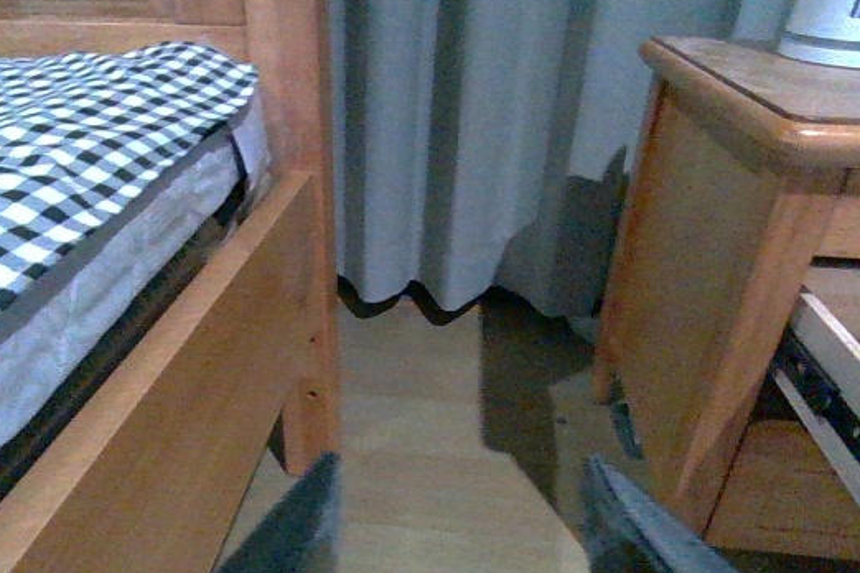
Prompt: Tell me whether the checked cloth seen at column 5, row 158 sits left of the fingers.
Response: yes

